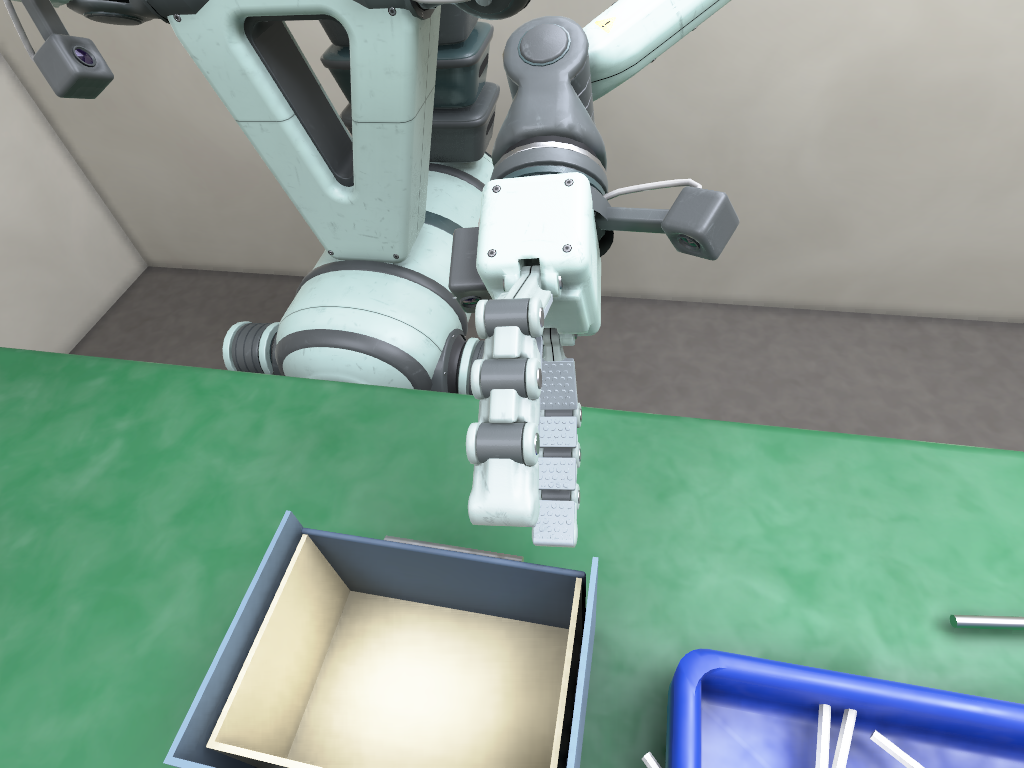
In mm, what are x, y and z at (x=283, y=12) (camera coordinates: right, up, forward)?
(-230, 374, 603)

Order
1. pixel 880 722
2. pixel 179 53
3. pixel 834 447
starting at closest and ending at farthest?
1. pixel 880 722
2. pixel 834 447
3. pixel 179 53

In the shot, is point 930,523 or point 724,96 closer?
point 930,523

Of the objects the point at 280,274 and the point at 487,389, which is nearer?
the point at 487,389

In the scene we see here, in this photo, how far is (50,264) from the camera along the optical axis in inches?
68.35

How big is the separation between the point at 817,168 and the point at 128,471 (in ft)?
4.717

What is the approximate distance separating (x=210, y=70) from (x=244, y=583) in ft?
1.833

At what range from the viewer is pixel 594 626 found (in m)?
0.375

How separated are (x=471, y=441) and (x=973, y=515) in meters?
0.415

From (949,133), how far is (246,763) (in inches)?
62.10

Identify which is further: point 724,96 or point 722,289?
point 722,289

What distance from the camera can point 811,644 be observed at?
0.383 meters

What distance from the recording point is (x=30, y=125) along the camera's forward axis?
5.392 ft

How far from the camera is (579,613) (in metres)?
0.337

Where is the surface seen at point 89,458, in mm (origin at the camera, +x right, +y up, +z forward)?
(-378, -67, 536)

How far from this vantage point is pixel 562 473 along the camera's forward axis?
1.092 ft

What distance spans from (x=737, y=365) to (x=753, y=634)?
1.254 metres

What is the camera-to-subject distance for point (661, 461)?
481 mm

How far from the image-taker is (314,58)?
1.396 meters

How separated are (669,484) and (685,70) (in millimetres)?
1105

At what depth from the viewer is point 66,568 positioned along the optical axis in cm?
46.7

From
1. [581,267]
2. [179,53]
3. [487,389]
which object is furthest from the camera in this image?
[179,53]

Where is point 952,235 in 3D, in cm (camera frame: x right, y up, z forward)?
(103.9, 35.0, 141.2)
